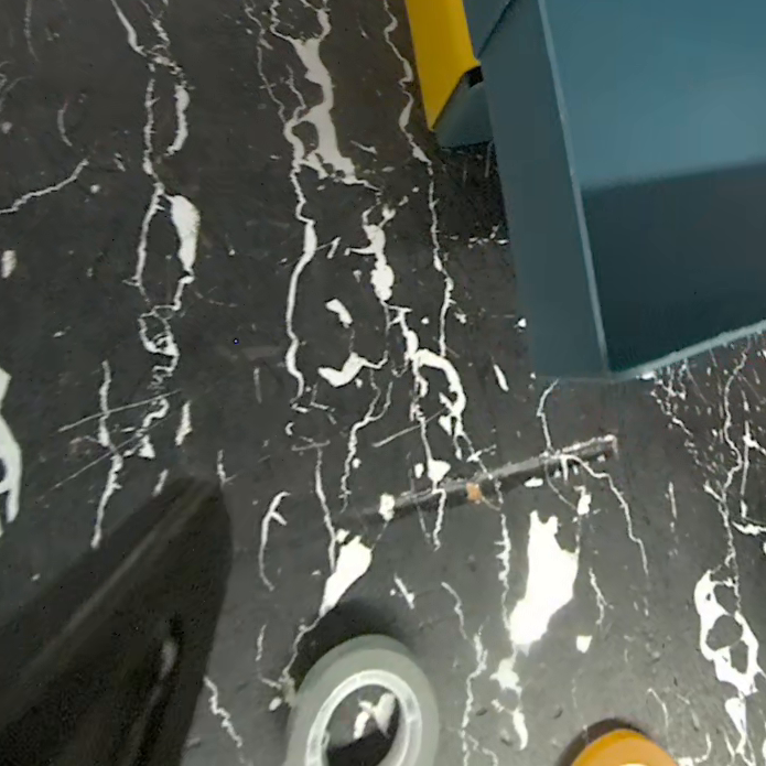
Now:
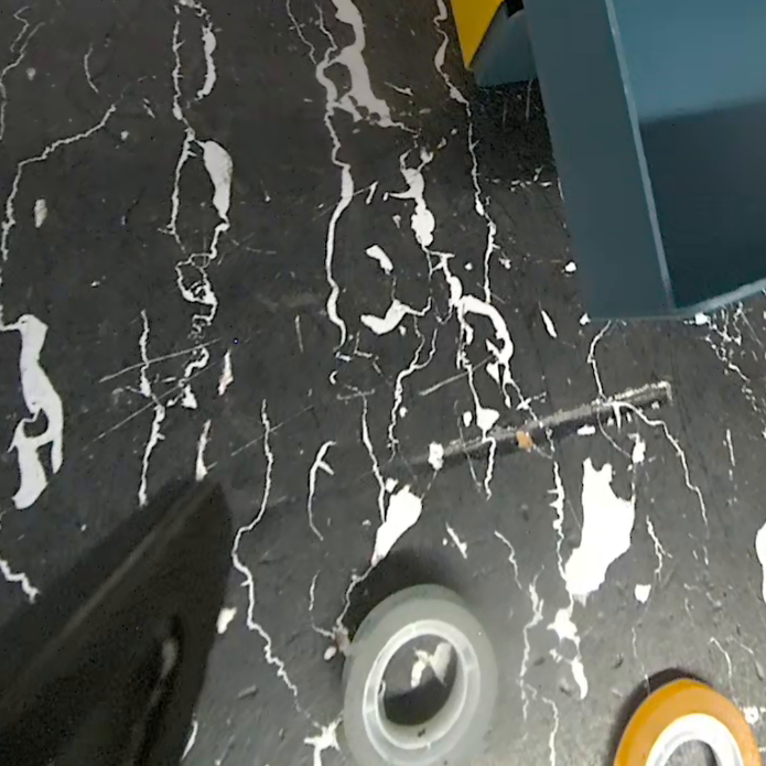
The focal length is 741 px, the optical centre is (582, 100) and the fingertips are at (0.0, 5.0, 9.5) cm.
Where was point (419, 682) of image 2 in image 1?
[361, 733]
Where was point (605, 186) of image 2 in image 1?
[549, 255]
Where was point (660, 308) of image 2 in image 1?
[597, 371]
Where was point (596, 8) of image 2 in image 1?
[547, 93]
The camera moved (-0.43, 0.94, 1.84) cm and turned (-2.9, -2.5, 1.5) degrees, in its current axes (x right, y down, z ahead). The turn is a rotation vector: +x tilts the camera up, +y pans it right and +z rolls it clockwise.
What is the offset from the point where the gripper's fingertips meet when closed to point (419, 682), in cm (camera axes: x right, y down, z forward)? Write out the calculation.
In image 1: (361, 733)
Lens distortion: small, but non-square pixels can throw off triangulation
Depth by eye ≈ 23.9 cm
Right of the camera ≈ -5.3 cm
Down from the camera ≈ 17.6 cm
Offset = (right, down, depth) - fingertips = (-5.3, 17.6, 23.9) - (0.0, 5.0, 9.5) = (-5.3, 12.6, 14.4) cm
Between the fingers? no
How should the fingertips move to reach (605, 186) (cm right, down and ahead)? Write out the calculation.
In image 1: (549, 255)
Lens distortion: small, but non-square pixels can throw off triangulation
Depth by eye ≈ 18.9 cm
Right of the camera = (x - centre x) * depth / focal length = (605 - 582) * 18.9 / 741 = 0.6 cm
Down from the camera = (y - centre y) * depth / focal length = (186 - 100) * 18.9 / 741 = 2.2 cm
Offset = (right, down, depth) - fingertips = (0.6, 2.2, 18.9) - (0.0, 5.0, 9.5) = (0.6, -2.8, 9.4) cm
Between the fingers? no
